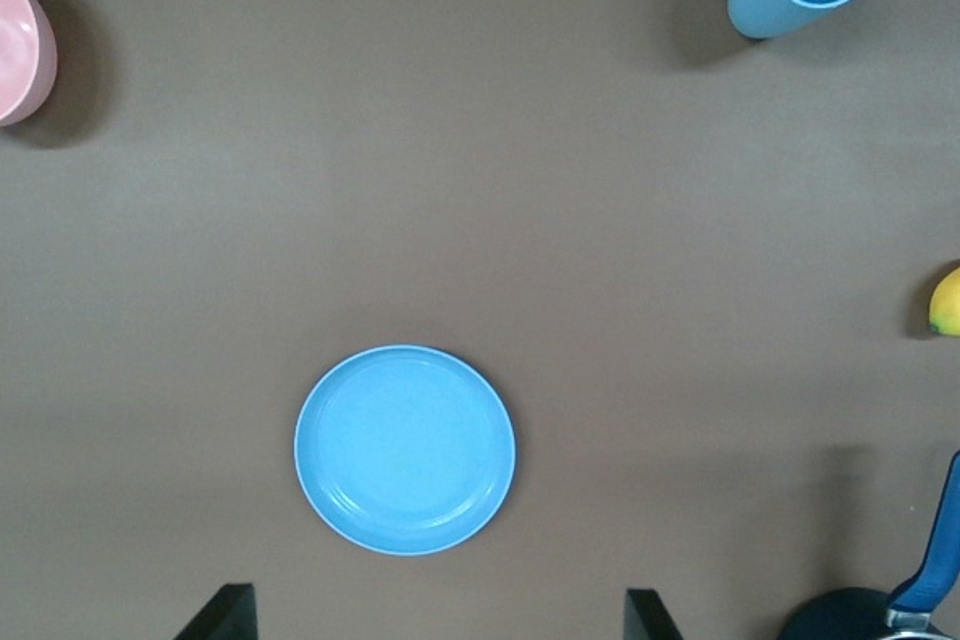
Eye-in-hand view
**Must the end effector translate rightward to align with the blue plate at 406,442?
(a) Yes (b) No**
b

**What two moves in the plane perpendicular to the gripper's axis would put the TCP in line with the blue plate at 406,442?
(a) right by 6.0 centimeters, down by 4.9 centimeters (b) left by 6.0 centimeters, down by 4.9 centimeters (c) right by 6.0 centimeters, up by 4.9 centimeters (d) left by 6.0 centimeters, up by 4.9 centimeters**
b

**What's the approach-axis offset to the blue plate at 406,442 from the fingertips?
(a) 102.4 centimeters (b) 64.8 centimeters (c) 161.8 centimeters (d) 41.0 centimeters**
d

